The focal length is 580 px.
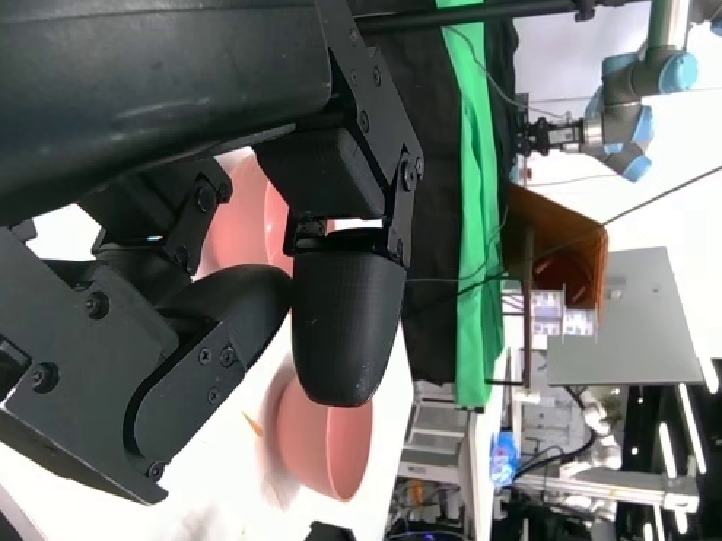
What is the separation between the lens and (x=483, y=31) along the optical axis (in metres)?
1.069

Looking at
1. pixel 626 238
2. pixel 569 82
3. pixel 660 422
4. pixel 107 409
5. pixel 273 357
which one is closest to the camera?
pixel 107 409

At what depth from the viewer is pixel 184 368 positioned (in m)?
0.103

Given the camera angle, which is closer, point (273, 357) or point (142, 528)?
point (142, 528)

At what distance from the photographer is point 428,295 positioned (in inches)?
42.51

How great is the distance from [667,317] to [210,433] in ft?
4.811

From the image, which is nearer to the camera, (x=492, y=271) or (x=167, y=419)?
(x=167, y=419)

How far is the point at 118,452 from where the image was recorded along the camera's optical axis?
0.092m

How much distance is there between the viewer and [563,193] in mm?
2169

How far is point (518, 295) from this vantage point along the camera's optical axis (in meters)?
1.303

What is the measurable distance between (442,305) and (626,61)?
65.4cm

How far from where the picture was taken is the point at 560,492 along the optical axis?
2.670 metres

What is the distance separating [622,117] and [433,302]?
60.3cm

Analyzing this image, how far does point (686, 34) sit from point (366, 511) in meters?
1.072

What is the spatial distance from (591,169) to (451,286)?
1.222 m

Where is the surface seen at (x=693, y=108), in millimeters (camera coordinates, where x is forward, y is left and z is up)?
(1938, -1109, 542)

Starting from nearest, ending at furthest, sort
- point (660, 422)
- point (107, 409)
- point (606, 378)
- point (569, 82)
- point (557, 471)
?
point (107, 409), point (606, 378), point (569, 82), point (557, 471), point (660, 422)

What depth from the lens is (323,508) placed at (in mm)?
561

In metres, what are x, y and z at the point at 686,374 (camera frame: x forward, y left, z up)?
(1.393, -0.770, -0.245)

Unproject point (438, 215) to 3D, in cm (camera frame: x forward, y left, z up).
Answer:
(98.9, -13.1, 9.5)

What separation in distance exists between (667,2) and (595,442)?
2.113 m

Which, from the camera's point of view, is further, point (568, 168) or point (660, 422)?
point (660, 422)

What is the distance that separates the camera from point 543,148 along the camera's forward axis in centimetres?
136.1
